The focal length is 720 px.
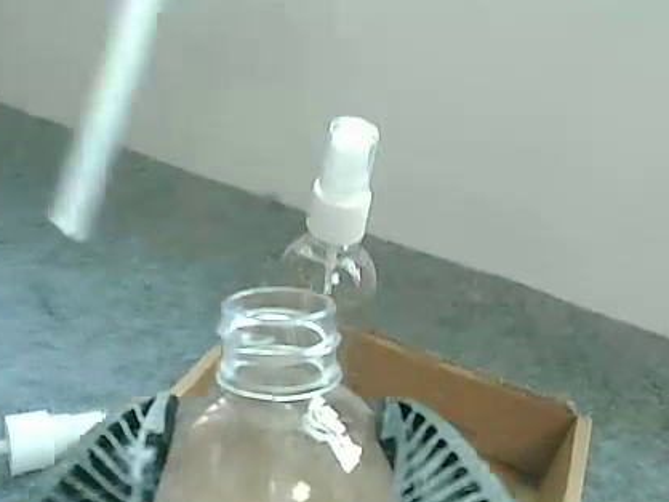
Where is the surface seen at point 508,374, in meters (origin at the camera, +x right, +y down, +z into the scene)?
(0.092, 0.066, 0.387)

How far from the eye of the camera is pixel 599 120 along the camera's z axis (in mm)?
412

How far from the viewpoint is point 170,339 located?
0.368 m

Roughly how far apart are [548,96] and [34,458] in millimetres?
324

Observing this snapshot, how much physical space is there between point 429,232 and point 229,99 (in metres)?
0.167

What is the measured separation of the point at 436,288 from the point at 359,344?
0.140 meters

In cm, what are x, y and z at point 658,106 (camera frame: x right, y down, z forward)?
(17.2, -7.7, 39.6)

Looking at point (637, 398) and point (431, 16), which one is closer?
point (637, 398)

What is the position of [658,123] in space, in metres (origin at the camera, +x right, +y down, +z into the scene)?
(0.174, -0.068, 0.400)

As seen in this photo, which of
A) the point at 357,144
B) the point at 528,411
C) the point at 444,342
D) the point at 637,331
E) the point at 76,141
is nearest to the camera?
the point at 357,144

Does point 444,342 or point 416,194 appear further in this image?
point 416,194

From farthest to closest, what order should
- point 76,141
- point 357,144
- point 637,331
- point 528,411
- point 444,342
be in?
1. point 76,141
2. point 637,331
3. point 444,342
4. point 528,411
5. point 357,144

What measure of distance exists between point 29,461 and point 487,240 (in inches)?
11.93

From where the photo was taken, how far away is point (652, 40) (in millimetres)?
385

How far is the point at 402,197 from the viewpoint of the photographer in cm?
47.9

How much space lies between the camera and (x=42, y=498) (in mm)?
89

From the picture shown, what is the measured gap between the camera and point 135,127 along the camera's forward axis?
0.549 m

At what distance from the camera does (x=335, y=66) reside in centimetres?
46.3

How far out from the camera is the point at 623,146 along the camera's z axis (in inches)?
16.20

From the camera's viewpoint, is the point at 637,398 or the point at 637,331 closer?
the point at 637,398

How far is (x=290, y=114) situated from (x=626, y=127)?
0.684 feet

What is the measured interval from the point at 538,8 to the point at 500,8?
20 millimetres

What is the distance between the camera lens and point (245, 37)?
480 millimetres
